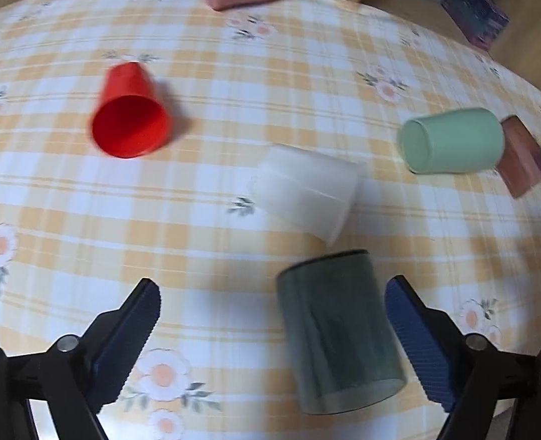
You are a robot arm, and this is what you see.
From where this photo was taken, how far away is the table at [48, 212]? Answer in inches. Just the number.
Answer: 8.1
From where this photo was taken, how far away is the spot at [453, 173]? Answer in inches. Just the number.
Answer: 11.1
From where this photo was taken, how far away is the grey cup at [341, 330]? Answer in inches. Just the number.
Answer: 6.1
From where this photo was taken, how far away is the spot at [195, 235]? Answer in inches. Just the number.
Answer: 8.9
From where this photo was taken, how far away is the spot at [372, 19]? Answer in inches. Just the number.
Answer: 15.3
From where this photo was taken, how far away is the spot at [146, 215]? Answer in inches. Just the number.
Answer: 8.8
